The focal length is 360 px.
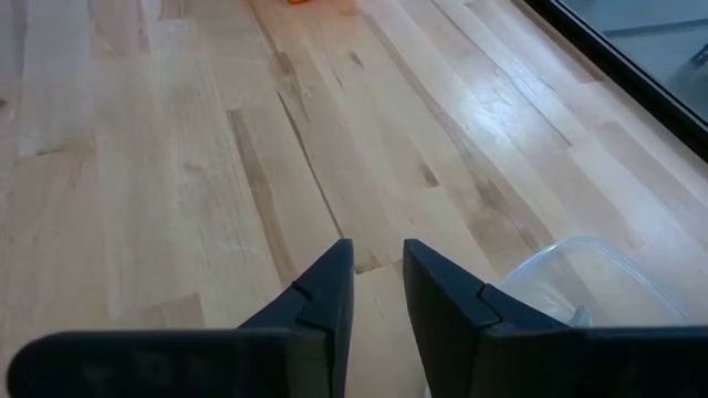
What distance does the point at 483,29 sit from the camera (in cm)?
40.8

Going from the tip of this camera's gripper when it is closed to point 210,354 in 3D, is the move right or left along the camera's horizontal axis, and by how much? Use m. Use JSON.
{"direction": "left", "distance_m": 0.025}

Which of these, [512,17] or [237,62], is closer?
[237,62]

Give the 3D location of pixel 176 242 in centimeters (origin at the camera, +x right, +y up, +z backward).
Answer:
(-10.2, -2.6, -21.0)

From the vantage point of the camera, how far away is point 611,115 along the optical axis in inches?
13.86

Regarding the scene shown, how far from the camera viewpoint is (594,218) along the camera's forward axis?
27.3cm

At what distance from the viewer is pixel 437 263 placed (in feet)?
0.296

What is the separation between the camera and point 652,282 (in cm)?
24.8

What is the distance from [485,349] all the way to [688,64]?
9.840 ft

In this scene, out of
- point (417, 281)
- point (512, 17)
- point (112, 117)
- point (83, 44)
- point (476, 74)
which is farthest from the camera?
point (512, 17)

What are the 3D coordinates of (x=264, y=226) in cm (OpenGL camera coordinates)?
(-5.4, -1.8, -22.6)

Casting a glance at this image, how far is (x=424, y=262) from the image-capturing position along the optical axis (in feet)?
0.302

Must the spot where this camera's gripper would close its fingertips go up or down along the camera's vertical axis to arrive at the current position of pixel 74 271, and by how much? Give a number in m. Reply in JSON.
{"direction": "down", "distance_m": 0.021}

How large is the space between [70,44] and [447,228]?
1.076 feet

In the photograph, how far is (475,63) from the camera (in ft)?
1.196

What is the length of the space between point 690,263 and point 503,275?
153 millimetres

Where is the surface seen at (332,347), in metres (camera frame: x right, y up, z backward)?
(-0.003, -0.025, -0.060)

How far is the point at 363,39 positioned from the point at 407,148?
144 millimetres

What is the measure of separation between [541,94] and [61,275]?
403 millimetres

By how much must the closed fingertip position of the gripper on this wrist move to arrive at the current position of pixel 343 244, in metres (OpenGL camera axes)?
(-0.013, 0.005, 0.005)

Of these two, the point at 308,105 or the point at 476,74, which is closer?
the point at 308,105

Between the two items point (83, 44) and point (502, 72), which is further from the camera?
point (502, 72)

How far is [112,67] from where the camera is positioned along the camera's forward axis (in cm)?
28.1

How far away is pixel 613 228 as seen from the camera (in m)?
0.270

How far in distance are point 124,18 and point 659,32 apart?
10.245ft

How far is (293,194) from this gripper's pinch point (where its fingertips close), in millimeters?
144

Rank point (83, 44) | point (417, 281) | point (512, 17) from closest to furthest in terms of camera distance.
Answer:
point (417, 281)
point (83, 44)
point (512, 17)
